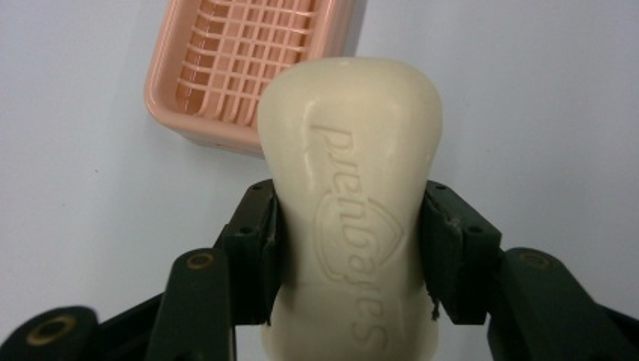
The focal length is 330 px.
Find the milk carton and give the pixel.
Can't see any milk carton

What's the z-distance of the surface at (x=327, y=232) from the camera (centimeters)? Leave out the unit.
8.2

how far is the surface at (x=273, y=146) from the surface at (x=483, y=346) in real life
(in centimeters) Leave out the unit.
14.3

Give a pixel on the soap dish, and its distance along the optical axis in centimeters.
(x=240, y=60), 17.7 cm

